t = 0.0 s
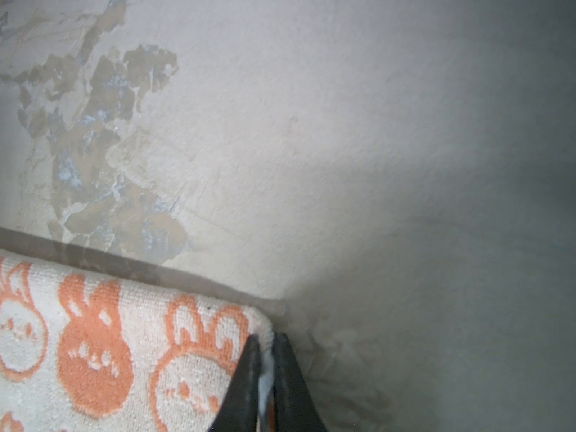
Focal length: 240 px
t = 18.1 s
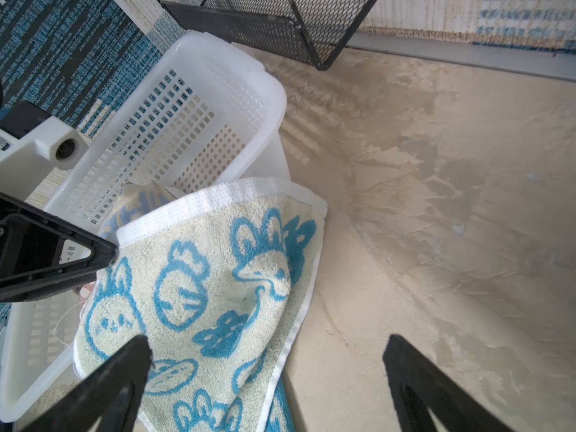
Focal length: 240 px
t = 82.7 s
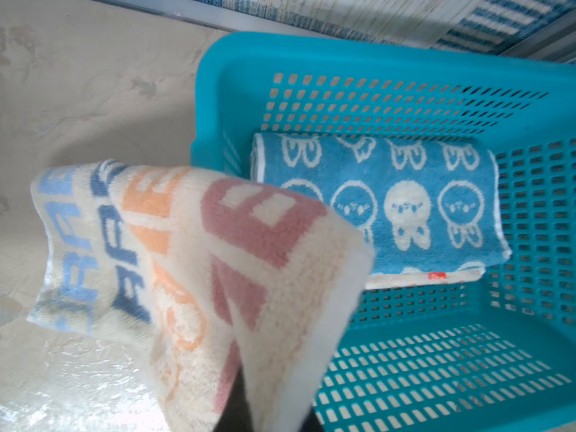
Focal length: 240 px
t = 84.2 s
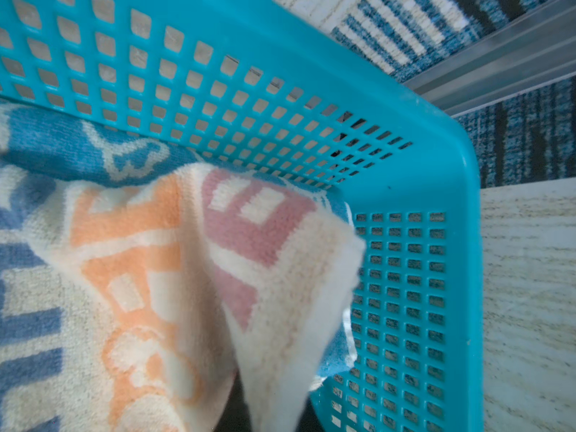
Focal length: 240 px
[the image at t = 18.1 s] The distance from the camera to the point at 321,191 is 25.0 cm.
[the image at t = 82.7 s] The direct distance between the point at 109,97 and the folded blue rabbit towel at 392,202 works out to 28.9 cm.
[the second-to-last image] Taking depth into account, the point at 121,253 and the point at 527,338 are 37.9 cm apart.
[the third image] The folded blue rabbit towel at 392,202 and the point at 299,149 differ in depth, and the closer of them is the point at 299,149.
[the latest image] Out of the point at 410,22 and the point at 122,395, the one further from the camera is the point at 410,22.
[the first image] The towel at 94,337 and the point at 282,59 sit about 15.5 cm from each other.
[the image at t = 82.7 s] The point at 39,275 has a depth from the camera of 19.3 cm.
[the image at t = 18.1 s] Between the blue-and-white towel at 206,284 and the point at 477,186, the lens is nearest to the blue-and-white towel at 206,284.
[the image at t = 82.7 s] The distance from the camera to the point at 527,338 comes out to 26.8 cm.
